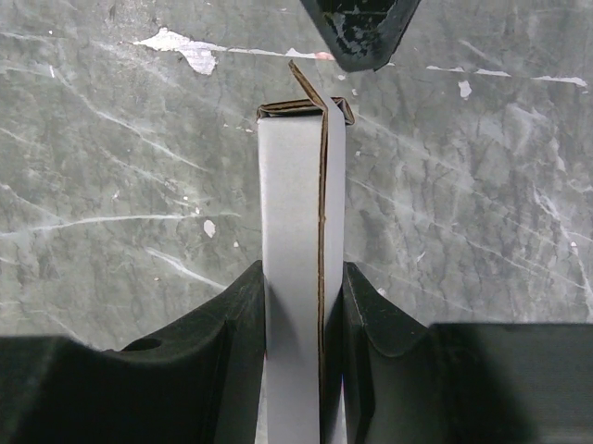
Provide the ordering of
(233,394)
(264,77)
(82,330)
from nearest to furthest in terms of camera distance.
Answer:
(233,394), (264,77), (82,330)

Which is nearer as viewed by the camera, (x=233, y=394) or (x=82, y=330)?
(x=233, y=394)

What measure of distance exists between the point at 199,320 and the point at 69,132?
0.473 feet

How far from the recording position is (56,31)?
0.181 m

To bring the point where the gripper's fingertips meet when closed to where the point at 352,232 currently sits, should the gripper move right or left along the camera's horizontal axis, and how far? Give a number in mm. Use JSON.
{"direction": "right", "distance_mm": 25}

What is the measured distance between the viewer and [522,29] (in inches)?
7.26

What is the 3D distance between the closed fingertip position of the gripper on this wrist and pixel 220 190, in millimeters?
72

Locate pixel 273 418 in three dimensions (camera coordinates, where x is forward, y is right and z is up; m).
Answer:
(0.127, -0.007, -0.062)

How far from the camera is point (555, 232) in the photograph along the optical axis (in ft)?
0.682

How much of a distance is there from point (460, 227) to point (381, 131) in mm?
66

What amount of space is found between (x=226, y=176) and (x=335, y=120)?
0.096 metres

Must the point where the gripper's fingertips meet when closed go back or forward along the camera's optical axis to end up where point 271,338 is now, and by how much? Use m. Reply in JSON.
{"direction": "back", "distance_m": 0.027}

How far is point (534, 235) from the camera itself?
208 millimetres

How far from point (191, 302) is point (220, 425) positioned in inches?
5.77

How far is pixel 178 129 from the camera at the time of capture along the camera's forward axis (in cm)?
19.2

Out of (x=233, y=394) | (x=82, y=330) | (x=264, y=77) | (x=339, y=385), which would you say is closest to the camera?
(x=233, y=394)

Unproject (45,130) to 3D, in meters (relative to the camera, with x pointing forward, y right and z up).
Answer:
(0.191, -0.115, 0.042)

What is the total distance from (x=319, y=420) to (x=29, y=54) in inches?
7.62

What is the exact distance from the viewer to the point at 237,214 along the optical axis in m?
0.202

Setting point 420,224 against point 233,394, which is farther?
point 420,224

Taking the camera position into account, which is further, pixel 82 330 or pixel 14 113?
pixel 82 330

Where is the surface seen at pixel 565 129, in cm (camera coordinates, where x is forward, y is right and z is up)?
(19.5, 13.7, 4.8)

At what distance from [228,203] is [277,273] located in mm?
88

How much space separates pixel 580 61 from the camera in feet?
0.617

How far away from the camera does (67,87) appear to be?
0.187 metres

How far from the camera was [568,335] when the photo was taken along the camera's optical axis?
0.106 feet

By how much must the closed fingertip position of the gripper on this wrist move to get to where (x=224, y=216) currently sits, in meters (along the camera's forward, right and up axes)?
(0.052, -0.039, 0.020)
